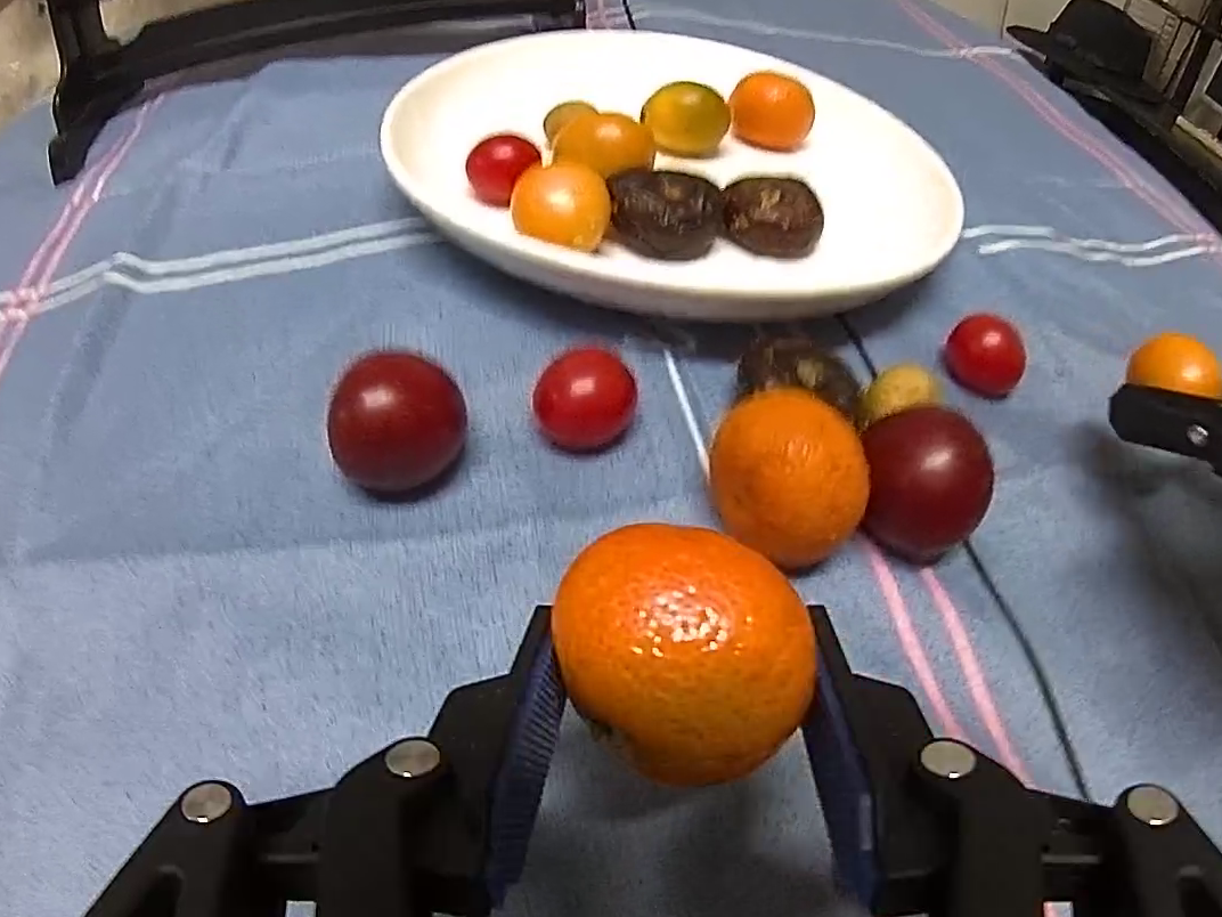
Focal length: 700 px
> If a printer prints this photo starting from its top edge, which of the dark wrinkled fruit near 773,216 or the darker red tomato near 987,359 gets printed first?
(A) the darker red tomato
(B) the dark wrinkled fruit
B
> If the darker red tomato near 987,359 is pushed straight away from the dark wrinkled fruit near 773,216, which way does the darker red tomato near 987,359 slide in the image, right or left?
(A) left
(B) right
B
> Which way, leftward or rightward in the camera's view, must the glossy red tomato near 583,400 be slid to knock into the dark wrinkled fruit near 773,216?
(A) rightward
(B) leftward
A
> From the camera's viewpoint, would 'go left of the glossy red tomato near 583,400' be a good hint for finding the darker red tomato near 987,359?
(A) no
(B) yes
A
